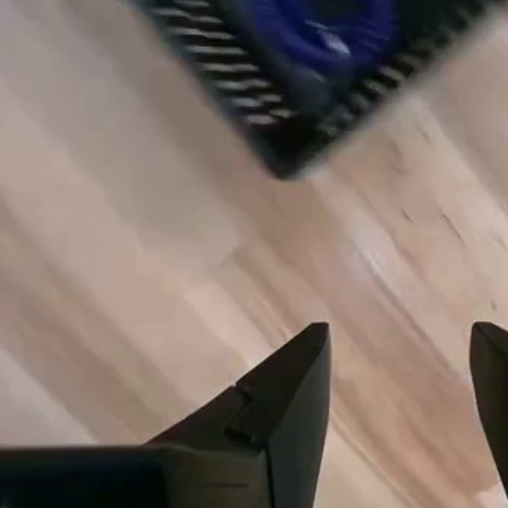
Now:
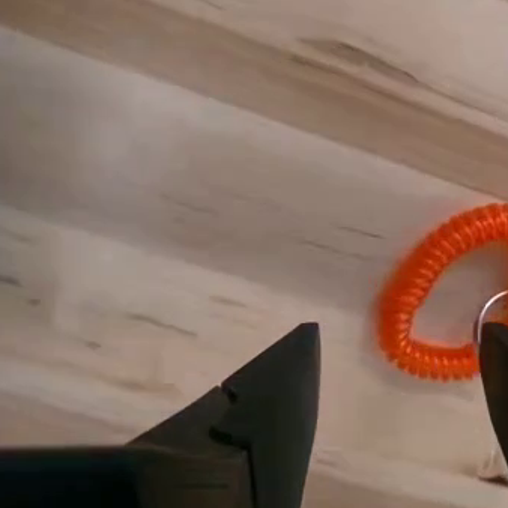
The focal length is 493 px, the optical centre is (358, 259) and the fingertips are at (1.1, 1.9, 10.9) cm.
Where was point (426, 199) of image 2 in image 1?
out of view
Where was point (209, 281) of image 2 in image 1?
[497, 217]
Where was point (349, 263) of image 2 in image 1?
out of view
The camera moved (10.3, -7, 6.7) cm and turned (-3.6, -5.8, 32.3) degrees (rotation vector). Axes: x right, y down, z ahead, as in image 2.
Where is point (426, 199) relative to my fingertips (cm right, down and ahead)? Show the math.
In image 1: out of view, so can't triangulate
Depth by eye ≈ 13.0 cm
Right of the camera = (x − centre x) × depth / focal length = (426 − 358) × 13.0 / 493 = 1.8 cm
Down from the camera = (y − centre y) × depth / focal length = (199 − 259) × 13.0 / 493 = -1.6 cm
Offset = (right, down, depth) − fingertips = (1.8, -1.6, 13.0) − (1.1, 1.9, 10.9) = (0.7, -3.5, 2.1) cm
If I closed now, would that point be between the fingertips? no
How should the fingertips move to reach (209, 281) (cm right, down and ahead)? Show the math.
In image 1: (497, 217)
Lens distortion: small
Corrected for the turn = (497, 217) rotated by (3.6, 5.8, -32.3) degrees = (497, 100)
Disparity in x = 497 − 209 = 288 px
Pixels from centre = 497 − 358 = 139 px
Depth = (focal length × move right − pixels from centre × move ahead) / disparity = (493 × 10.3 − 139 × 6.7) / 288 = (5077.9 − 931.3) / 288 = 4146.6 / 288 = 14.4 cm
Right of the camera = (x − centre x) × depth / focal length = (209 − 358) × 14.4 / 493 = -4.4 cm
Down from the camera = (y − centre y) × depth / focal length = (281 − 259) × 14.4 / 493 = 0.6 cm
Offset = (right, down, depth) − fingertips = (-4.4, 0.6, 14.4) − (1.1, 1.9, 10.9) = (-5.5, -1.3, 3.5) cm
If I closed now, would that point be between the fingertips? no
